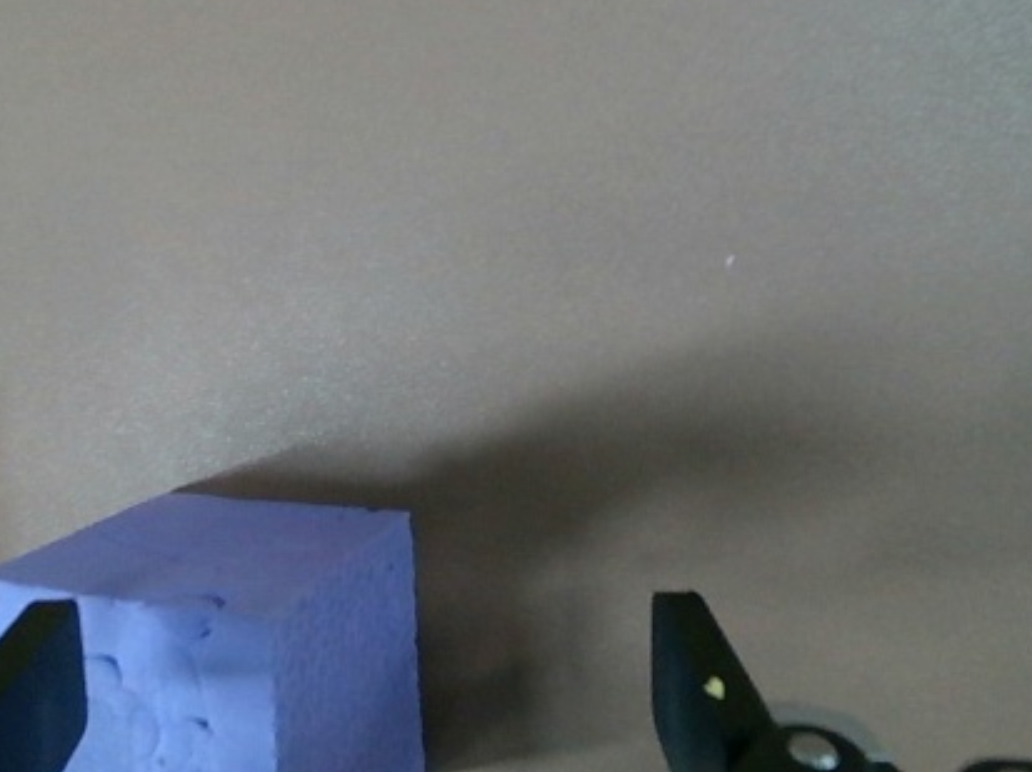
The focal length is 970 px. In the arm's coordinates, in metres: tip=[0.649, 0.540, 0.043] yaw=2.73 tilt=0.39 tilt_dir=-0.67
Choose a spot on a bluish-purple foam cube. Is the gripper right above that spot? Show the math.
Bluish-purple foam cube: at (246, 625)
Where the gripper would land: (453, 537)
Offset right in the image ≈ -0.012 m
Offset up in the image ≈ 0.002 m
Image right, in the arm's axes = (cos(yaw), sin(yaw)) = (cos(2.73), sin(2.73)) = (-0.916, 0.400)
Image up, in the arm's axes = (-sin(yaw), cos(yaw)) = (-0.400, -0.916)
Move = offset right × image right + offset up × image up = -0.012 × (-0.916, 0.400) + 0.002 × (-0.400, -0.916) = (0.010, -0.007) m
Target = tip + move = (0.649, 0.540) + (0.010, -0.007) = (0.659, 0.533) m
Length of the move = √(0.010² + (-0.007)²) = 0.012 m
Lined up (within 0.02 m)? 0.012 < 0.02, so yes
